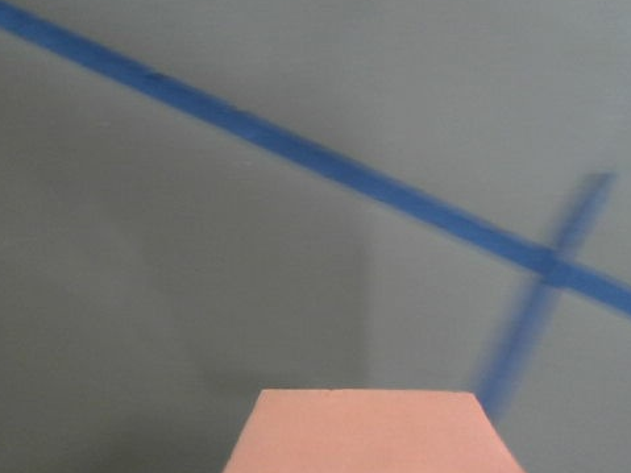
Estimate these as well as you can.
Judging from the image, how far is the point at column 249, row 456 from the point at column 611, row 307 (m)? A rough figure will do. 0.15 meters
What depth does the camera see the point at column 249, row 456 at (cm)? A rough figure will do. 15 centimeters
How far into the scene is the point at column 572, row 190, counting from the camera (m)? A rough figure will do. 0.23 meters
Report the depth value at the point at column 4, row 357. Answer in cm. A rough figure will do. 23 centimeters
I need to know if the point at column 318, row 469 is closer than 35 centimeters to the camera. Yes
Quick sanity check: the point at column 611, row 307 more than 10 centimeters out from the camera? Yes
